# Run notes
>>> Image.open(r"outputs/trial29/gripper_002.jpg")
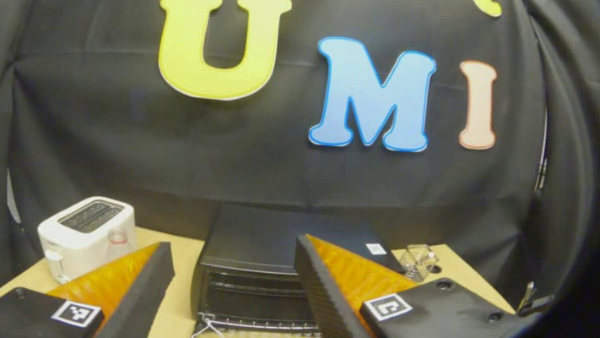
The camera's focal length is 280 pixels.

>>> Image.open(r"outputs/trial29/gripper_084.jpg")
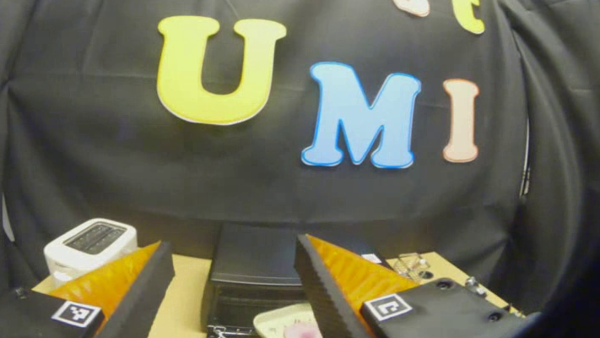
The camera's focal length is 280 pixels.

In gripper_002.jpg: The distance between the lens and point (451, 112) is 28.9in.
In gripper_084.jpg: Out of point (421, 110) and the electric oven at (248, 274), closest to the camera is the electric oven at (248, 274).
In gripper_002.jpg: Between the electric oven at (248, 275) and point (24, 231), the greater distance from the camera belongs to point (24, 231).
